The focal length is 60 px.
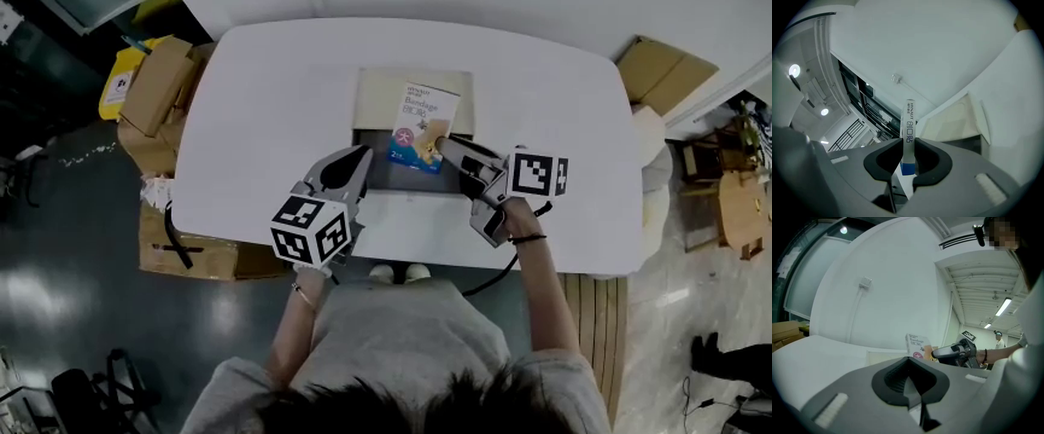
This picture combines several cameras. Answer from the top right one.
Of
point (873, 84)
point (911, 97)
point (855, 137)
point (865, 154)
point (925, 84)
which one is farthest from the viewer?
point (855, 137)

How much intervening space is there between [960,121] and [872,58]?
37.63 inches

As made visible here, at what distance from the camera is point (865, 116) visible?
3.41m

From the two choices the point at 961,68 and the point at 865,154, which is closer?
the point at 865,154

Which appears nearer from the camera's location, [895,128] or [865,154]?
[865,154]

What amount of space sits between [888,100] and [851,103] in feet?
13.99

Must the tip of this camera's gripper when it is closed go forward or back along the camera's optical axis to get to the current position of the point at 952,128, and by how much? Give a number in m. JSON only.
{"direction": "forward", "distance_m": 0.042}

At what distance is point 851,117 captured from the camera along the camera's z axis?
3.97 metres

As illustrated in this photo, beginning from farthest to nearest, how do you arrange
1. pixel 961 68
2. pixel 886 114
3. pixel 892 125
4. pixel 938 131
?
pixel 892 125 → pixel 886 114 → pixel 961 68 → pixel 938 131

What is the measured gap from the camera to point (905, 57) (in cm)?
46.4

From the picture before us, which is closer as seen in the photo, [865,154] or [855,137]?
[865,154]

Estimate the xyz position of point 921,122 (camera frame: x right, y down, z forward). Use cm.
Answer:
(14.6, 17.7, 71.6)

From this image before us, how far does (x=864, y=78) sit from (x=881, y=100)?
845 mm

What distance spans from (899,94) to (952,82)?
1.837 feet

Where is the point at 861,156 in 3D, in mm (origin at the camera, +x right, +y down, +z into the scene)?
(-46, 49, 45)

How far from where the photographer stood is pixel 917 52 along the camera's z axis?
401mm

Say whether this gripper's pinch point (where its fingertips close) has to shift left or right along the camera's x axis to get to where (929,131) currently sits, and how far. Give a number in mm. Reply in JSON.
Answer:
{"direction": "right", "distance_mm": 92}

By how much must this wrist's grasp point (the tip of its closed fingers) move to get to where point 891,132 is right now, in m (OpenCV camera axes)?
(-0.804, 1.187, 2.769)

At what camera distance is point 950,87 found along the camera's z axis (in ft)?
1.47

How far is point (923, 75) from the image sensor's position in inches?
19.63

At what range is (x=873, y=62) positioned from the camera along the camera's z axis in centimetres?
63.3

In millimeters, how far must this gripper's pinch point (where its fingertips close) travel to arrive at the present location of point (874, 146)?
53

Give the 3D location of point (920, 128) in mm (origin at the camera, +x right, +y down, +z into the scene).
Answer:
(121, 210, 608)

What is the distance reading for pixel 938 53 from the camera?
33.9cm

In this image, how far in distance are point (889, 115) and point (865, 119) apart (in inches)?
114.75

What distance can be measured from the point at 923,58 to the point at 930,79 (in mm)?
170

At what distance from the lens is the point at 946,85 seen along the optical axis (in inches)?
17.87
